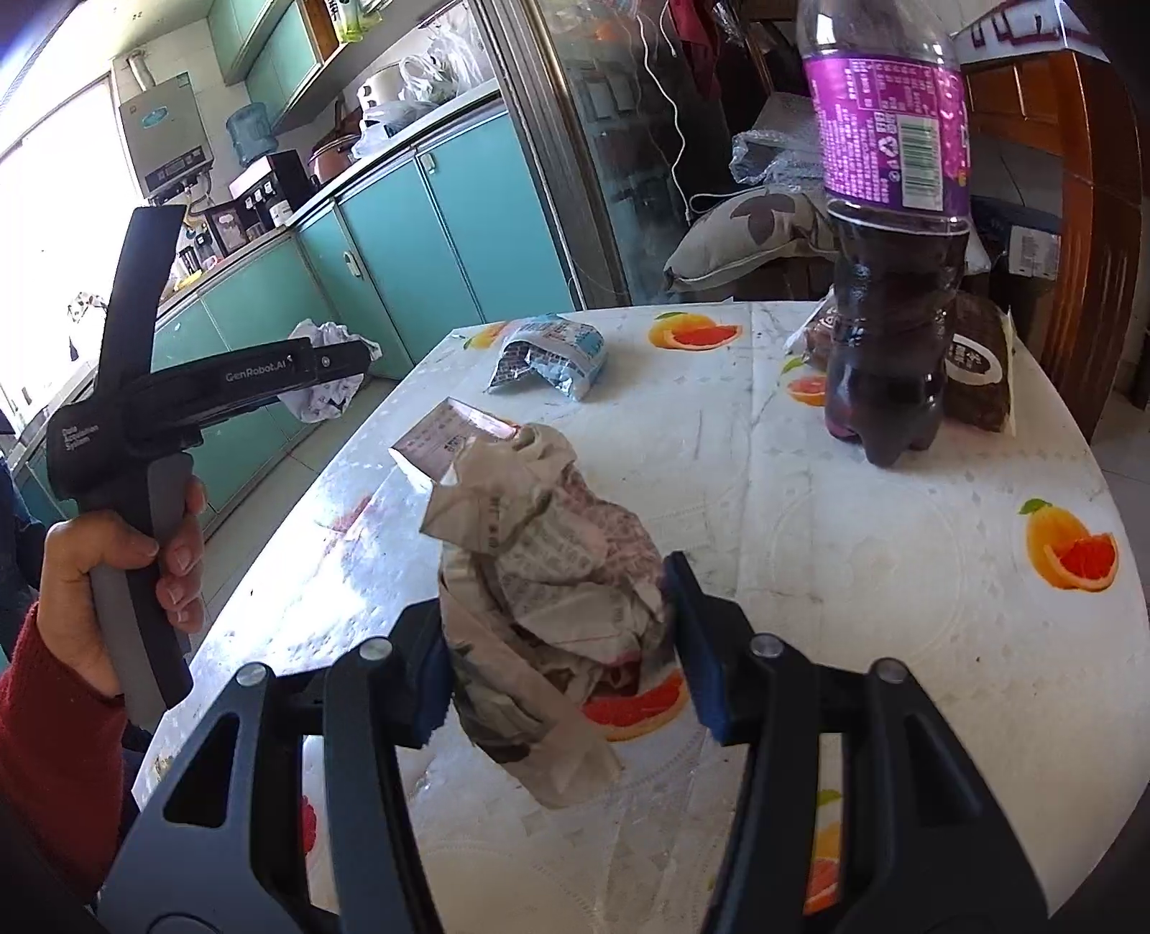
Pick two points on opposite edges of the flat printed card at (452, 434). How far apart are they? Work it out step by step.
Real size ~ 6.3 cm
Edges: (399, 468), (487, 413)
Apparent size = sqrt((487 - 399)**2 + (468 - 413)**2) = 104 px
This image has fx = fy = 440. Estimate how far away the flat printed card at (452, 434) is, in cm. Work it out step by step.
Distance from the camera = focal length * real size / apparent size = 440 * 6.3 / 104 = 26.7 cm
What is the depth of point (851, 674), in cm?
6.8
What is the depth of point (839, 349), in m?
0.171
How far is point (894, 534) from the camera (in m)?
0.147
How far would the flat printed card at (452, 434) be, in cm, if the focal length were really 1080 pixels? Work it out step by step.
Distance from the camera = focal length * real size / apparent size = 1080 * 6.3 / 104 = 65.4 cm
